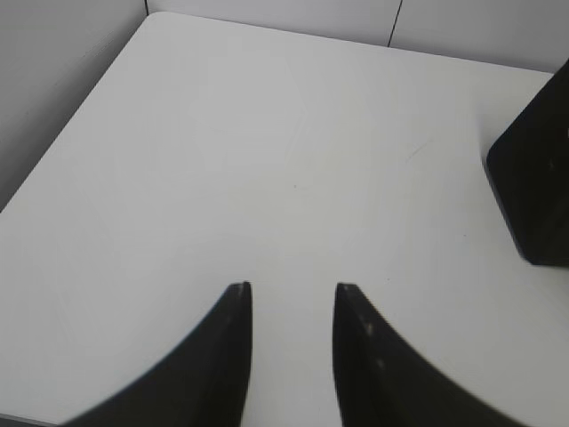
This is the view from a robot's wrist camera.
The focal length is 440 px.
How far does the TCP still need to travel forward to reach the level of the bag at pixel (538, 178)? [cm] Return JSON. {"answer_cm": 29.1}
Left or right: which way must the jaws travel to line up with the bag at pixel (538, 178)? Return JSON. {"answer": "right"}
